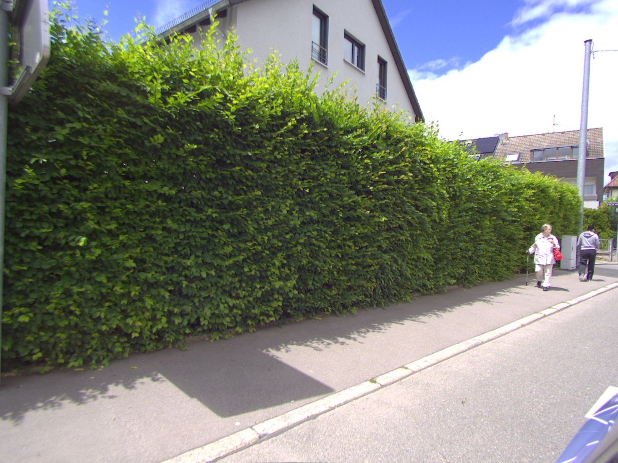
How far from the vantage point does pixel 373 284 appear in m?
6.62

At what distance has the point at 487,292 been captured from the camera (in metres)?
8.62

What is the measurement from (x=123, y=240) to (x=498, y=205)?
9050 millimetres

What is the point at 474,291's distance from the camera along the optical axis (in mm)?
8608

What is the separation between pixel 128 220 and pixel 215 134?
1288mm

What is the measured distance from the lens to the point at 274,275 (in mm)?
5054

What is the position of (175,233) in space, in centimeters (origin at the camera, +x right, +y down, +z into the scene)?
(-149, 2, 423)

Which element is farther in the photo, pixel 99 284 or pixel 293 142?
pixel 293 142

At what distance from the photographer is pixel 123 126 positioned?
379cm

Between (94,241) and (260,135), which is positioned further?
(260,135)

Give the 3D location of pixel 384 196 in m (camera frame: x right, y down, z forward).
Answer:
(1.25, -0.56, 6.43)

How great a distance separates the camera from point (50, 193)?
3379 mm

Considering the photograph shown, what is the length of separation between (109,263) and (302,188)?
258cm

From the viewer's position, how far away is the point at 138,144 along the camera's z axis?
388cm

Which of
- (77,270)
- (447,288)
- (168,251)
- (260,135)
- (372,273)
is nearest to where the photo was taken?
(77,270)

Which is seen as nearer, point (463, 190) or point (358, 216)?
point (358, 216)

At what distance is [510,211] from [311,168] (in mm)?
7361

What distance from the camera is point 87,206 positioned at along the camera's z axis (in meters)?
3.61

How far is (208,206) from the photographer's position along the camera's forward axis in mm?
4412

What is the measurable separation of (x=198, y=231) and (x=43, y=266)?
154cm

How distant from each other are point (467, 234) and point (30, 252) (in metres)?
8.44

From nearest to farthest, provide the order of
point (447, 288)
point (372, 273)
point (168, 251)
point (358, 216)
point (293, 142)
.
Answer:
point (168, 251) < point (293, 142) < point (358, 216) < point (372, 273) < point (447, 288)

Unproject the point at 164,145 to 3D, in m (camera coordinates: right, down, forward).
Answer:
(-1.55, -0.89, 4.04)
